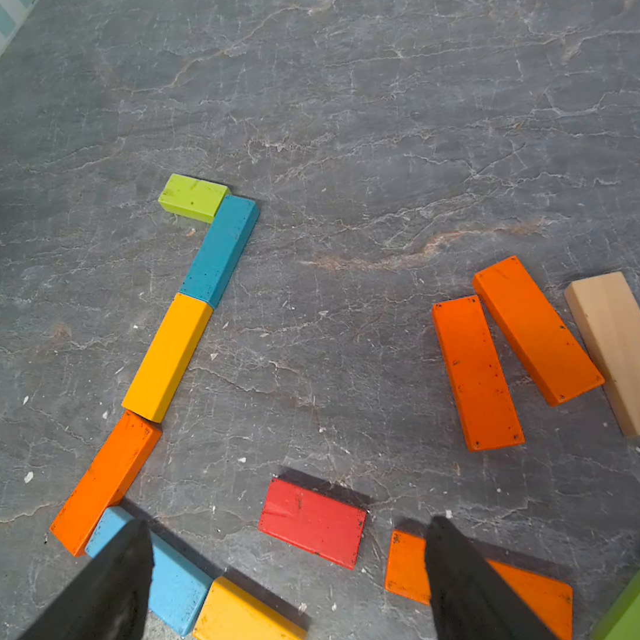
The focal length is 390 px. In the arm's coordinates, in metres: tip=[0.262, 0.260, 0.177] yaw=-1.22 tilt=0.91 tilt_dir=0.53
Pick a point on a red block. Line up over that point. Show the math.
Red block: pixel (304, 518)
Spot straight below the gripper: (349, 531)
Error right in the image ≈ -0.027 m
Error up in the image ≈ 0.007 m
Image right, in the arm's axes = (cos(yaw), sin(yaw)) = (cos(-1.22), sin(-1.22)) = (0.344, -0.939)
Image up, in the arm's axes = (-sin(yaw), cos(yaw)) = (0.939, 0.344)
Move = error right × image right + error up × image up = -0.027 × (0.344, -0.939) + 0.007 × (0.939, 0.344) = (-0.003, 0.028) m
New position = tip + move = (0.262, 0.260) + (-0.003, 0.028) = (0.259, 0.288) m
Length of the move = √((-0.003)² + 0.028²) = 0.028 m
Already lined up (within 0.02 m)? 0.028 ≥ 0.02, so no
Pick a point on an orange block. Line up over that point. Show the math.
Orange block: pixel (131, 440)
Spot straight below the gripper: (349, 531)
Error right in the image ≈ -0.152 m
Error up in the image ≈ 0.053 m
Image right, in the arm's axes = (cos(yaw), sin(yaw)) = (cos(-1.22), sin(-1.22)) = (0.344, -0.939)
Image up, in the arm's axes = (-sin(yaw), cos(yaw)) = (0.939, 0.344)
Move = error right × image right + error up × image up = -0.152 × (0.344, -0.939) + 0.053 × (0.939, 0.344) = (-0.003, 0.161) m
New position = tip + move = (0.262, 0.260) + (-0.003, 0.161) = (0.259, 0.421) m
Length of the move = √((-0.003)² + 0.161²) = 0.161 m
Already lined up (within 0.02 m)? 0.161 ≥ 0.02, so no
